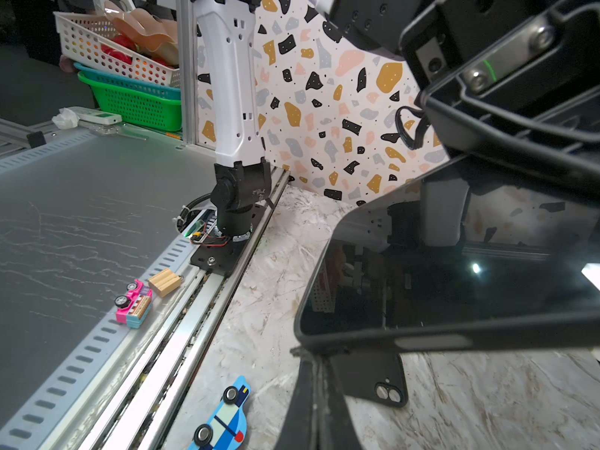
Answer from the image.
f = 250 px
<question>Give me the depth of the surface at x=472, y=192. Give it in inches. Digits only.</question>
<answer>3.2</answer>
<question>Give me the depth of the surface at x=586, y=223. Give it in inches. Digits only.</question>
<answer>2.0</answer>
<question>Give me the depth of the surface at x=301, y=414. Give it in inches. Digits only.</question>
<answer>2.6</answer>
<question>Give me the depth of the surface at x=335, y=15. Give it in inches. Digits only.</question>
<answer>7.8</answer>
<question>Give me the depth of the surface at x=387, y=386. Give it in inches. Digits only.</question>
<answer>13.4</answer>
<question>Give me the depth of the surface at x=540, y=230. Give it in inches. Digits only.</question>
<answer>2.2</answer>
